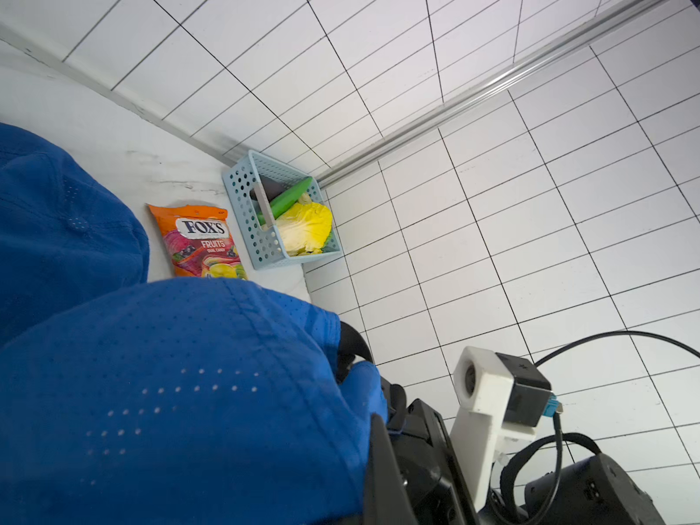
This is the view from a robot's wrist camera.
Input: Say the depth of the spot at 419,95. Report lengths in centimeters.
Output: ~67.2 centimeters
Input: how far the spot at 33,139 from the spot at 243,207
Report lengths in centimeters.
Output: ~31.3 centimeters
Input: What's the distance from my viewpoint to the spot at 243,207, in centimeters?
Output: ~56.0 centimeters
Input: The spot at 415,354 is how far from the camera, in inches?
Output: ~27.6 inches
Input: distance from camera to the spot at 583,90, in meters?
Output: ~0.633 meters
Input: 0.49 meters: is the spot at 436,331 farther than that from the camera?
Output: yes
